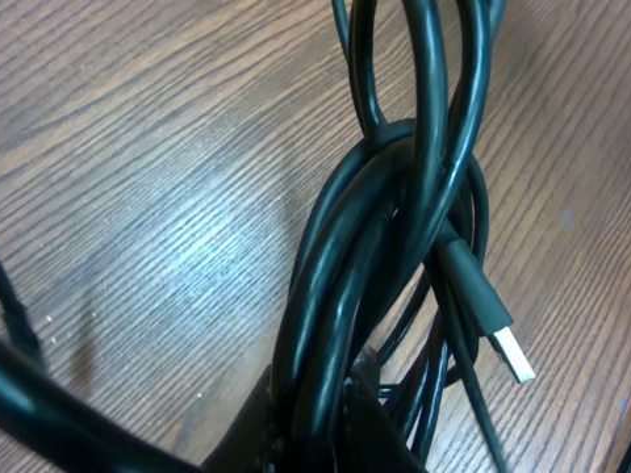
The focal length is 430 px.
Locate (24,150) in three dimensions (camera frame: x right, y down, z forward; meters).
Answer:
(-0.151, -0.045, 0.223)

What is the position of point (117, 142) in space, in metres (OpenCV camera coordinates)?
(-0.108, -0.051, 0.234)

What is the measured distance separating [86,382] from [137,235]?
0.07m

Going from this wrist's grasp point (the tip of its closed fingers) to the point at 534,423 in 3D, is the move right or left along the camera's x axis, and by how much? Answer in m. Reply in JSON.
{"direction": "right", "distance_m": 0.124}

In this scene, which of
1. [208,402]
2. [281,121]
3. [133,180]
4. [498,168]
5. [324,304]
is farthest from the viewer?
[498,168]

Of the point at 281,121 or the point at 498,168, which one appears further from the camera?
the point at 498,168

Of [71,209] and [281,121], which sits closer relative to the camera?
[71,209]

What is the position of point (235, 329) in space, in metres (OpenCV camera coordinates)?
(-0.041, 0.048, 0.221)

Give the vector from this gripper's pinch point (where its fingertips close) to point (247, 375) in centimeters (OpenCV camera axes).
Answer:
(-3.5, 3.6, 12.1)

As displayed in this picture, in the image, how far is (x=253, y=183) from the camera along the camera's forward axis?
0.800 ft

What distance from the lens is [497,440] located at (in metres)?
0.23

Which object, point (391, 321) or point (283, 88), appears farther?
point (283, 88)

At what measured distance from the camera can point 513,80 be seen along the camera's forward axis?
305mm

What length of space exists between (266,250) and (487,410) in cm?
15.0

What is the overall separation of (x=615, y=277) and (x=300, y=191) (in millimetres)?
218

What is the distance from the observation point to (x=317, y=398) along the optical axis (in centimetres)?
7.3

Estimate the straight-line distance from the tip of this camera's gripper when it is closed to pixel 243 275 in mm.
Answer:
140

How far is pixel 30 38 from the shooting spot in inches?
9.43

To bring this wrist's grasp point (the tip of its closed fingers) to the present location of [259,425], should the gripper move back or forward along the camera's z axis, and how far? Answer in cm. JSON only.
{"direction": "back", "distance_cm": 2.9}

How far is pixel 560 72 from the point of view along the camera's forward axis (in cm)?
31.6

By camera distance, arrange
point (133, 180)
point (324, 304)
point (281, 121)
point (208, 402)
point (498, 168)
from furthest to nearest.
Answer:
point (498, 168), point (281, 121), point (133, 180), point (208, 402), point (324, 304)

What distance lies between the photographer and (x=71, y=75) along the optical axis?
0.783 ft

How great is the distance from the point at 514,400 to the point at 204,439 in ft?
0.56

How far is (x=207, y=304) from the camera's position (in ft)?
0.73

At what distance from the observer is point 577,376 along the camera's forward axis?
254 millimetres

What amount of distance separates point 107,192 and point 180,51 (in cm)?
9.7

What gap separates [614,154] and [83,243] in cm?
35.4
